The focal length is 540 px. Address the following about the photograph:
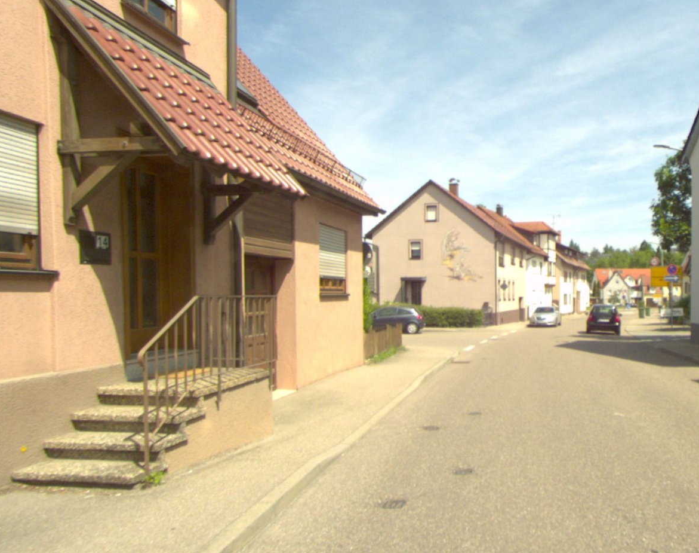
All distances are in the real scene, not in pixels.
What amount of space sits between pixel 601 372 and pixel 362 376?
5707 mm

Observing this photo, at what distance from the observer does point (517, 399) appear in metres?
9.08

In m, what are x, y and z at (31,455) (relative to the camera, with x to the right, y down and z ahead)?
(-2.40, 1.44, 5.11)

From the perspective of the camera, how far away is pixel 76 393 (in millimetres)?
5512

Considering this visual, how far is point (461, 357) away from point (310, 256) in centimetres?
788

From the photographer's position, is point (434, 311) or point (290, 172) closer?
point (290, 172)

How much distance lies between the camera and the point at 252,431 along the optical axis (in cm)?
619

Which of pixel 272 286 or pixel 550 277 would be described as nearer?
pixel 272 286

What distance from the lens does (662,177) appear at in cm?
2015

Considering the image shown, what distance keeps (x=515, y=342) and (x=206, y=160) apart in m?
19.0

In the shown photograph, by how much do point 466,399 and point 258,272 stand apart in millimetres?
4015

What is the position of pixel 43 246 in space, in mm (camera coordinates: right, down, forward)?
(-2348, -225, 5315)

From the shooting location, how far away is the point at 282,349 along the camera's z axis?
376 inches

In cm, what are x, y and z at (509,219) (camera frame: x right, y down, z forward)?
(1755, -630, 5703)

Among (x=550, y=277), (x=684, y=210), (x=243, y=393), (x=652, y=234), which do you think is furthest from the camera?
(x=550, y=277)

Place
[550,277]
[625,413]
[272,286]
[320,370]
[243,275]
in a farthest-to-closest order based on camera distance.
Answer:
[550,277]
[320,370]
[272,286]
[243,275]
[625,413]

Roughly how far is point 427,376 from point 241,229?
5289mm

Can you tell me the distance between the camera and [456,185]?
39608mm

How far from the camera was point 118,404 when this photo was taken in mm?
5746

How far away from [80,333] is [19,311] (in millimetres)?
549

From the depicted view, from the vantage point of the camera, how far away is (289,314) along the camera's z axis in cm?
947

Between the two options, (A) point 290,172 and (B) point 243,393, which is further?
(A) point 290,172

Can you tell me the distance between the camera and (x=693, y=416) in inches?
275
